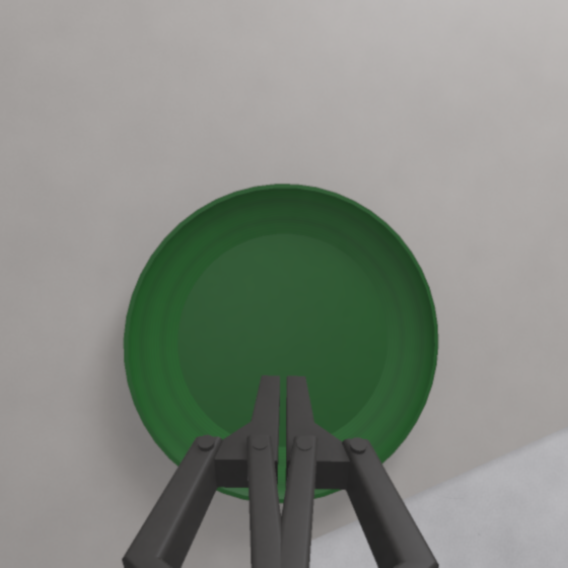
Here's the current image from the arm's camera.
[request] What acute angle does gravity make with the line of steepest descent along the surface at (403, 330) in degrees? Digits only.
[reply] 69
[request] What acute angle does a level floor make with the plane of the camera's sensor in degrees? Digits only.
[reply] 9
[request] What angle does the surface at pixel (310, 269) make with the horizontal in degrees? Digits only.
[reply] 0
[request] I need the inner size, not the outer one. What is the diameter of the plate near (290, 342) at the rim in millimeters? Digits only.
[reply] 132
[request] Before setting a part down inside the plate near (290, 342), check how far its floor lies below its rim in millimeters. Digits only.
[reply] 9
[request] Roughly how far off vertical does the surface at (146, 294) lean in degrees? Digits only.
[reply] 58
